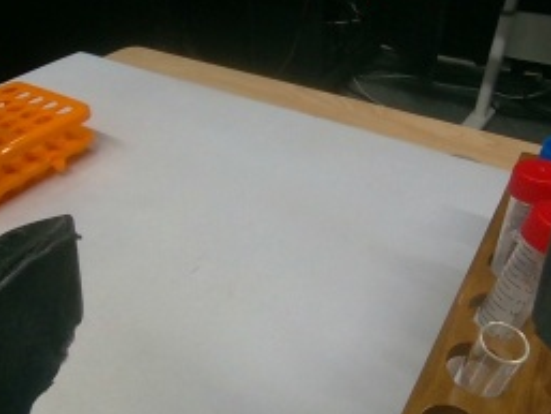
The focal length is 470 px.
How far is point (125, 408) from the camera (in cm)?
25.2
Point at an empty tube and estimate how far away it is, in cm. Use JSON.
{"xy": [489, 363], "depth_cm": 14.8}
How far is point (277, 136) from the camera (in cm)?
47.0
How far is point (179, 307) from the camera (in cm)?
30.5
